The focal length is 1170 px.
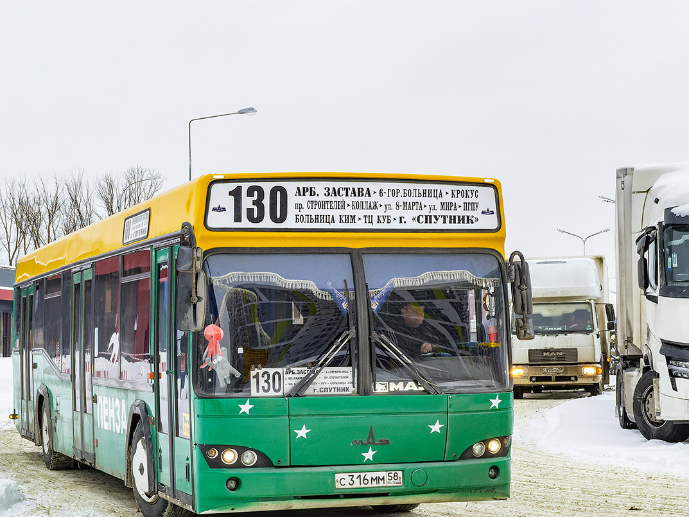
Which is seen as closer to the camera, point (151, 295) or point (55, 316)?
point (151, 295)

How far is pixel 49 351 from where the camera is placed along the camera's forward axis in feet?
45.0

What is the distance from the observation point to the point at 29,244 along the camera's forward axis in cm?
7611

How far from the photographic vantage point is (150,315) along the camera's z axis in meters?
9.54

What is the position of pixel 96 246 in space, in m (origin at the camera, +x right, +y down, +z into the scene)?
(-2.47, -0.12, 11.57)

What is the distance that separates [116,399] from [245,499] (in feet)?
9.32

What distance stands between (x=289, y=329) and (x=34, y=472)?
258 inches

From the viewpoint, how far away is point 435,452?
8505 millimetres

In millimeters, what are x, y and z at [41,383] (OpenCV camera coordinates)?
(-3781, 1562, 14456)

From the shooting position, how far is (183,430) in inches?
337

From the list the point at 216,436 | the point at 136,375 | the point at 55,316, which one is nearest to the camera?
the point at 216,436

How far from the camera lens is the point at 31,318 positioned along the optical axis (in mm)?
15006

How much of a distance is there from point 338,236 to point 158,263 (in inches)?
65.8

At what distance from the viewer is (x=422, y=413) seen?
8433 millimetres

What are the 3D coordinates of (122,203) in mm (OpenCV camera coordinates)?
(-13985, -3478, 73186)

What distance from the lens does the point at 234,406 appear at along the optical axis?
8.17 m

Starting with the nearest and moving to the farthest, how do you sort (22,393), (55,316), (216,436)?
(216,436) → (55,316) → (22,393)

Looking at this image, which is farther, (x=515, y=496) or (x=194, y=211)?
(x=515, y=496)

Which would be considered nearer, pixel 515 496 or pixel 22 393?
pixel 515 496

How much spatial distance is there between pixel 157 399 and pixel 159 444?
1.16 ft

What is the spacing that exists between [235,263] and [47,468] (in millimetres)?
6788

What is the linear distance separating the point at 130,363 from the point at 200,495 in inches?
84.9

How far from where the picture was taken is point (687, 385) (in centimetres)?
1524
